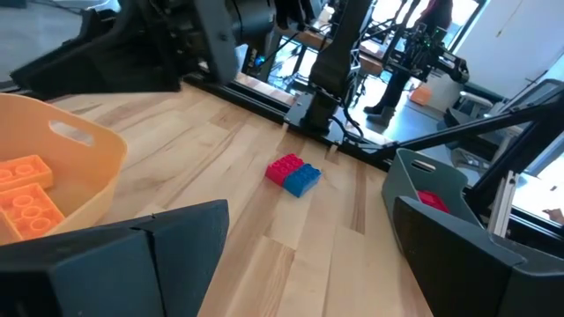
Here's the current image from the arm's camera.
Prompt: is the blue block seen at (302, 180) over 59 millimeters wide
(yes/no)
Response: No

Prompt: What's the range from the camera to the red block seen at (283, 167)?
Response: About 434 millimeters from the camera.

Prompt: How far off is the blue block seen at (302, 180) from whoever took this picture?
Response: Looks like 422 millimeters.

